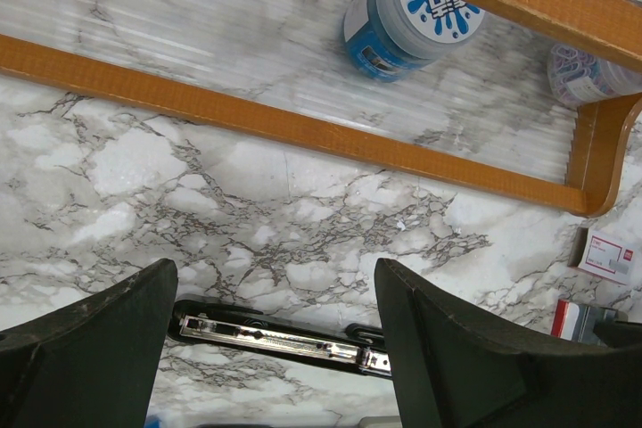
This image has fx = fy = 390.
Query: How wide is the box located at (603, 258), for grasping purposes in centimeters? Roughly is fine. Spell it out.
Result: four centimetres
